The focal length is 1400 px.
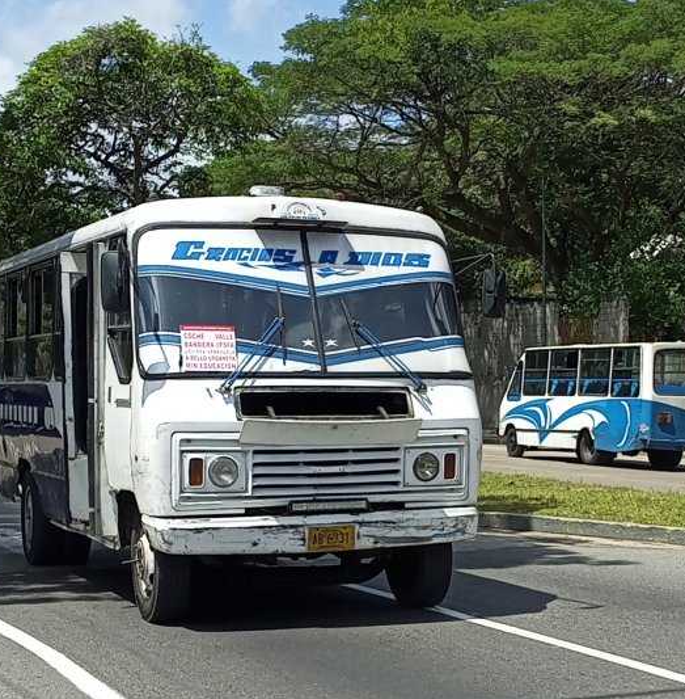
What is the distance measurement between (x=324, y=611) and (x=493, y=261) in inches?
120

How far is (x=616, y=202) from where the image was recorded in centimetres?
3910

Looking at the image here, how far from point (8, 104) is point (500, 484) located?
73.7 ft

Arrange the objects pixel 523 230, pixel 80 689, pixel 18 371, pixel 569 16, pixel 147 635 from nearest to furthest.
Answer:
1. pixel 80 689
2. pixel 147 635
3. pixel 18 371
4. pixel 569 16
5. pixel 523 230

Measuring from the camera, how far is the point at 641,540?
1441cm

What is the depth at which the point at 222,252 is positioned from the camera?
952cm

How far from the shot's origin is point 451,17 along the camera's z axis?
113ft

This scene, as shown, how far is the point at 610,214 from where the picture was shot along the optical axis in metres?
39.8

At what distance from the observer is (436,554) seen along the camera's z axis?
9834 mm

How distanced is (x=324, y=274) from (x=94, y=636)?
287 cm

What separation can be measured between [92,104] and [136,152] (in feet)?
5.87

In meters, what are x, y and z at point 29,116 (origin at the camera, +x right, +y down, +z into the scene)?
(-8.42, -6.27, 37.70)

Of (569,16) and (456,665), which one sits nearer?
(456,665)

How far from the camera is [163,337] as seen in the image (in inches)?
364

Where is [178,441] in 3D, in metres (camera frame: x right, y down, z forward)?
(-1.03, 0.58, 8.85)

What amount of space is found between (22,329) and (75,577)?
2435 millimetres

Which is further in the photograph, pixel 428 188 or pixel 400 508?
pixel 428 188

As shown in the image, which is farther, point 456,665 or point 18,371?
point 18,371

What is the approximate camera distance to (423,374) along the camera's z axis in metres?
9.66

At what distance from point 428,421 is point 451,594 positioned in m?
1.97

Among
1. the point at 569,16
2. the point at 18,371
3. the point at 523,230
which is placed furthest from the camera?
the point at 523,230

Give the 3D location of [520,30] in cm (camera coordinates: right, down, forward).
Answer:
(420, -750, 3298)

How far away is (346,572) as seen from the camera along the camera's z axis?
9.82 metres
